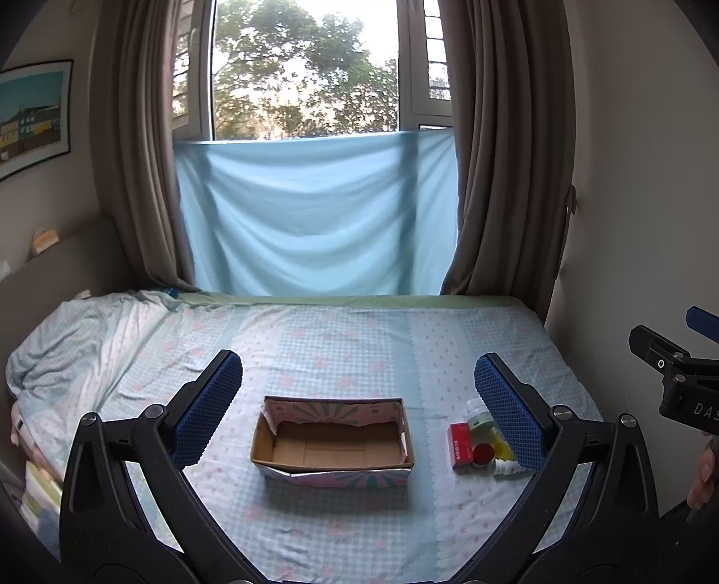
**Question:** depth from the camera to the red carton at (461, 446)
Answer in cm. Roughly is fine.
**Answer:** 50 cm.

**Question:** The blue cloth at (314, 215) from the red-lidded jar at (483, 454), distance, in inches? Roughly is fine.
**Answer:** Just about 42 in.

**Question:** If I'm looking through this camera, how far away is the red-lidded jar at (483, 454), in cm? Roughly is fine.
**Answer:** About 47 cm from the camera.

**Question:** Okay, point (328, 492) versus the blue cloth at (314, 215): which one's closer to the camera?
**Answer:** Point (328, 492) is closest.

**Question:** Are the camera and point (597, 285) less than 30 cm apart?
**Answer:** nope

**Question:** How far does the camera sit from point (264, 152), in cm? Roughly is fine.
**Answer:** Somewhere near 104 cm.

